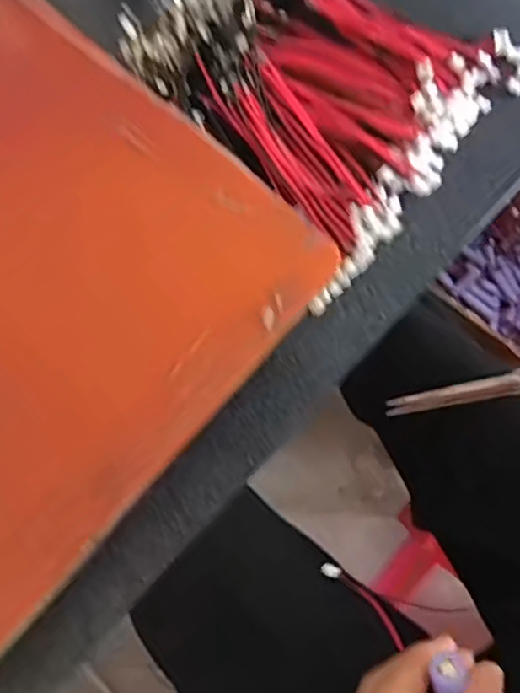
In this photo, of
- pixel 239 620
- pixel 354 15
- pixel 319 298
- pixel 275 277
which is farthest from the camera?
pixel 239 620

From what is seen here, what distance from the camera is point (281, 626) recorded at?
0.457m

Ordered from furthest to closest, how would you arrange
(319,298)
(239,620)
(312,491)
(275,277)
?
(312,491)
(239,620)
(319,298)
(275,277)

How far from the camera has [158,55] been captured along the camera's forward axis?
0.326 meters

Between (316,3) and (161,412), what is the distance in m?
0.256

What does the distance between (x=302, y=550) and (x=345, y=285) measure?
25.7 centimetres

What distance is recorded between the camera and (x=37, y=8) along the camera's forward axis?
0.693 feet

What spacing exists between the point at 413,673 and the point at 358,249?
0.616 feet

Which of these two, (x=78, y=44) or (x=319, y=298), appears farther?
(x=319, y=298)

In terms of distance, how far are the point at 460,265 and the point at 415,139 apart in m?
0.713

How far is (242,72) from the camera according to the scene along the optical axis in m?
0.319

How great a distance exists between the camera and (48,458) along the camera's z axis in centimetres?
18.9

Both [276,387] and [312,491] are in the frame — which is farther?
[312,491]

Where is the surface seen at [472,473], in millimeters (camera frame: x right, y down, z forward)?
(153, 90, 480)

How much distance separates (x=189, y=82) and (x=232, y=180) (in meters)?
0.151

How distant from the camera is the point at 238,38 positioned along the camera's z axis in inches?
12.72

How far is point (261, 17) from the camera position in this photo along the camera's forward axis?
33.9 centimetres

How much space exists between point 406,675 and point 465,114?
0.867 feet

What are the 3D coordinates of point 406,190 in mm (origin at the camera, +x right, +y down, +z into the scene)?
(73, -77, 319)

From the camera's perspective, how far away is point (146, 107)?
0.205 meters

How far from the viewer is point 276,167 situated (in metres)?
0.310

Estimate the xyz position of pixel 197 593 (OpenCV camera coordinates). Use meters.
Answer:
(-0.042, 0.164, 0.453)

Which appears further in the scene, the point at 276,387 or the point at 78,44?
the point at 276,387
